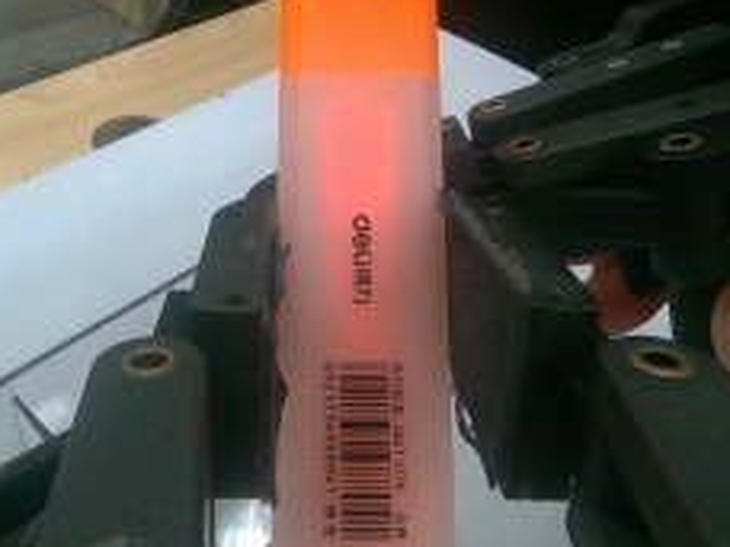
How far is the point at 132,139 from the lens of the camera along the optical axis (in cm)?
36.7

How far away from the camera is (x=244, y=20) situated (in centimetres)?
52.7

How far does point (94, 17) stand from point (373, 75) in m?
2.003

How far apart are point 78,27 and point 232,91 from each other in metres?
1.633

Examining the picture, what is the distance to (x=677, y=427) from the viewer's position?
2.55 inches

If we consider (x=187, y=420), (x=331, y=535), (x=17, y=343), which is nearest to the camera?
(x=187, y=420)

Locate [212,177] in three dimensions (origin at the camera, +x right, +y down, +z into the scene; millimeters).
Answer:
(-80, -51, 358)

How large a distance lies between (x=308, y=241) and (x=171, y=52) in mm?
432

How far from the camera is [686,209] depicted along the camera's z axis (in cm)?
10.4

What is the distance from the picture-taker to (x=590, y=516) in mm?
81

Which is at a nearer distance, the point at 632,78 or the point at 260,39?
the point at 632,78

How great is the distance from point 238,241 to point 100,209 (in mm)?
259

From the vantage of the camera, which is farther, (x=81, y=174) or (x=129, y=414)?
(x=81, y=174)

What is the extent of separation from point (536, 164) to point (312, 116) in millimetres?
38

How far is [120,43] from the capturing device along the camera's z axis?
5.734ft

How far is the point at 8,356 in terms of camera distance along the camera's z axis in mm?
253

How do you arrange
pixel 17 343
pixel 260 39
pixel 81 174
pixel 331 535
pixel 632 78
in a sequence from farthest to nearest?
pixel 260 39, pixel 81 174, pixel 17 343, pixel 632 78, pixel 331 535

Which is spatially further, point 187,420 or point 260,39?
point 260,39

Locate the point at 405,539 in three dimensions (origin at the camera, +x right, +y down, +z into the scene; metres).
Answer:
(0.005, 0.033, 0.088)

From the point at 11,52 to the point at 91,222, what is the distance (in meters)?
1.611

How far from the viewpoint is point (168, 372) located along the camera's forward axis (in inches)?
2.70

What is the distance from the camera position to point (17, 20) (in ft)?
5.740

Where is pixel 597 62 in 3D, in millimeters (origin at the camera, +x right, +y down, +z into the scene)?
(44, -41, 137)
